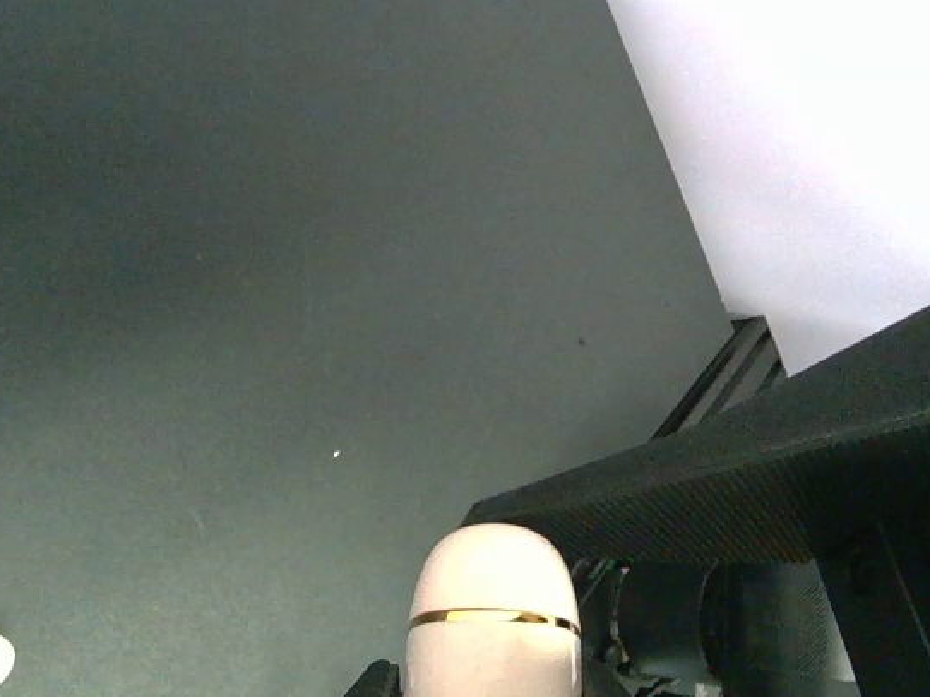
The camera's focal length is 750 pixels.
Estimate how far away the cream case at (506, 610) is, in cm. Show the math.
Real size ~ 2.1 cm
Edges: (410, 610), (576, 610)
Apparent size = 576 - 410 = 166 px
Distance from the camera = focal length * real size / apparent size = 750 * 2.1 / 166 = 9.5 cm
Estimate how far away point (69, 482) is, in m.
0.238
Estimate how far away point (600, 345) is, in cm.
46.2
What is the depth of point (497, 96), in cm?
43.4
